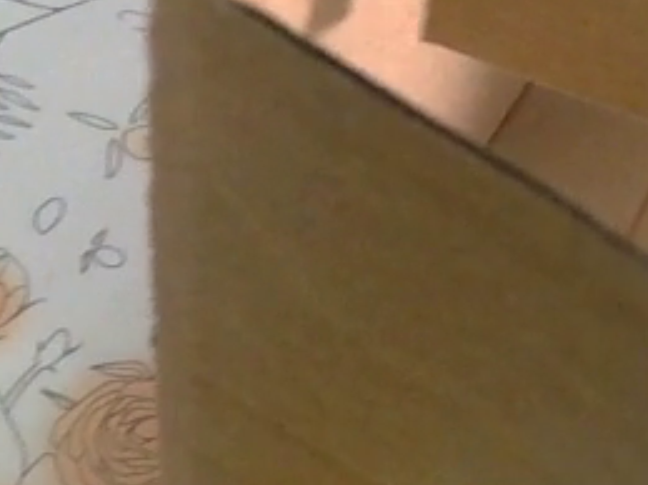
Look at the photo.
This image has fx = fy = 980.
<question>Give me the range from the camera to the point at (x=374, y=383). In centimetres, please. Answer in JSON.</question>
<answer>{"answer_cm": 6.2}</answer>
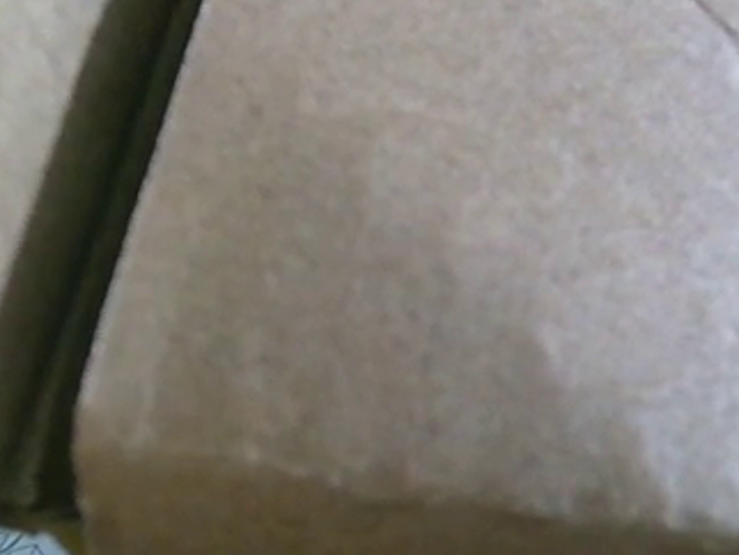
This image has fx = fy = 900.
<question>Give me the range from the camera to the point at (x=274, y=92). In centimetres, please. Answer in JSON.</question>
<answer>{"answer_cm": 6.1}</answer>
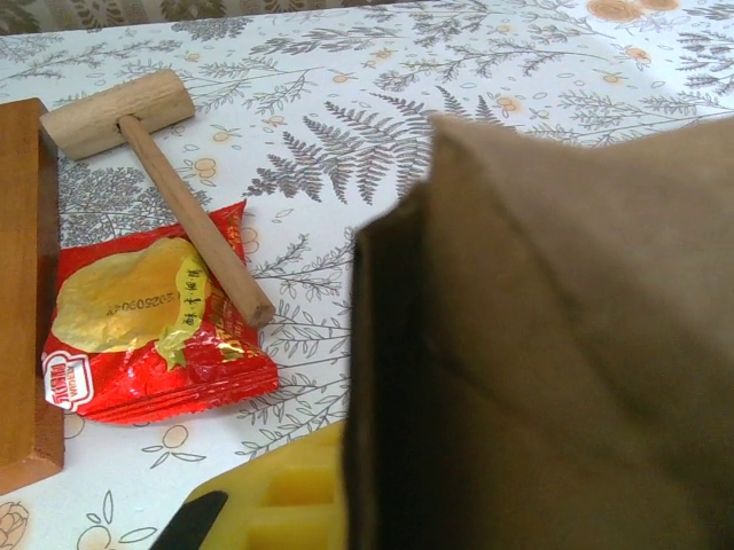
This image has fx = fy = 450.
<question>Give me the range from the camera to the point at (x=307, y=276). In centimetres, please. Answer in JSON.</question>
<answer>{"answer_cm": 19.9}</answer>
